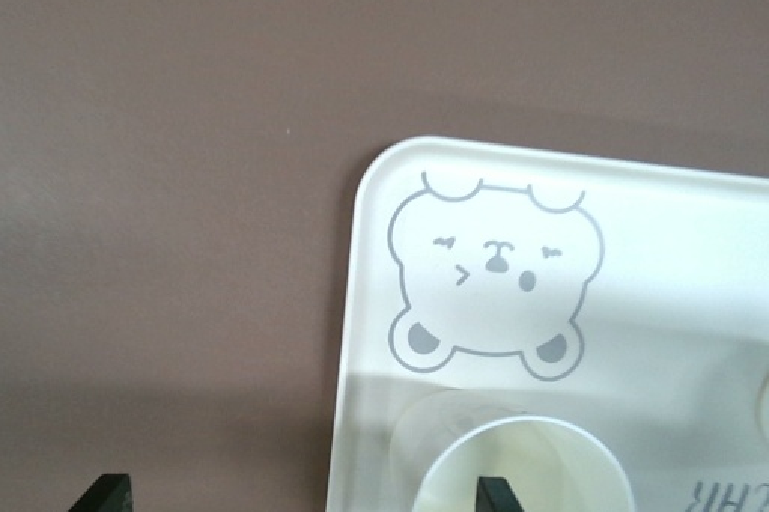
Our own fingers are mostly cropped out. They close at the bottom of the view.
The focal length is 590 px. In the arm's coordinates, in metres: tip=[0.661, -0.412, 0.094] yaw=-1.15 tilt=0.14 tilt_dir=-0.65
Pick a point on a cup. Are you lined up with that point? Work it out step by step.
Cup: pixel (458, 438)
Where the gripper would land: (290, 423)
Offset right in the picture ≈ 0.049 m
Offset up in the picture ≈ 0.014 m (measured parallel to the ground, though from here the point appears below the landing spot)
Picture right, in the arm's axes = (cos(yaw), sin(yaw)) = (cos(-1.15), sin(-1.15)) = (0.408, -0.913)
Picture up, in the arm's axes = (-sin(yaw), cos(yaw)) = (0.913, 0.408)
Move = offset right * picture right + offset up * picture up = 0.049 * (0.408, -0.913) + 0.014 * (0.913, 0.408) = (0.033, -0.039) m
New position = tip + move = (0.661, -0.412) + (0.033, -0.039) = (0.694, -0.451) m
Distance to move = sqrt(0.033^2 + (-0.039)^2) = 0.051 m
Lined up (within 0.02 m)? 0.051 >= 0.02, so no
